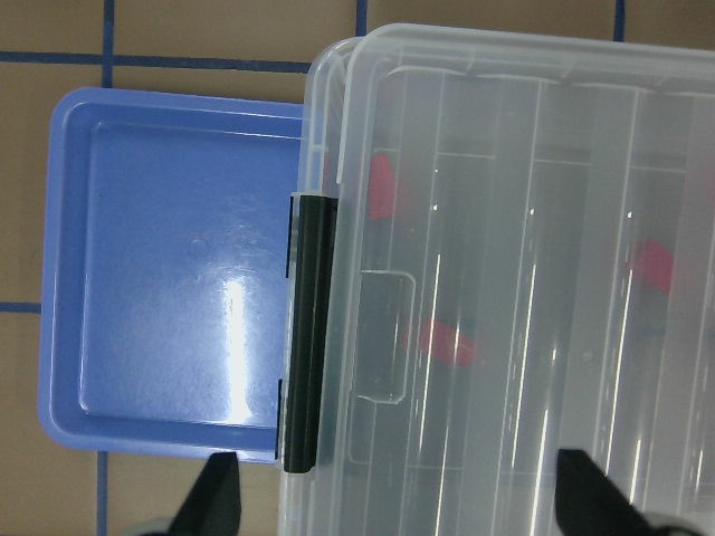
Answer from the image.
Operator: What's the 3D distance point (99, 105) to point (259, 77)? Give it in mm.
Robot: 145
Operator: What's the 3D distance point (16, 437) to point (86, 104)? Give it in mm.
Robot: 329
Operator: What's the 3D distance point (156, 220) to point (54, 509)? Give it in mm.
Robot: 306
Operator: Less than 680 millimeters between the lens and point (259, 77)? True or false?
Robot: true
Operator: For this image, determine the depth of point (99, 105). Give it in mm.
Robot: 465
Operator: In this image, is point (260, 431) over 900 millimeters away from the camera? True or false?
Robot: false
Operator: the depth at point (86, 104)? Give it in mm.
Robot: 464
Operator: Guess how far point (156, 220) is from the lens. Give it in mm.
Robot: 493
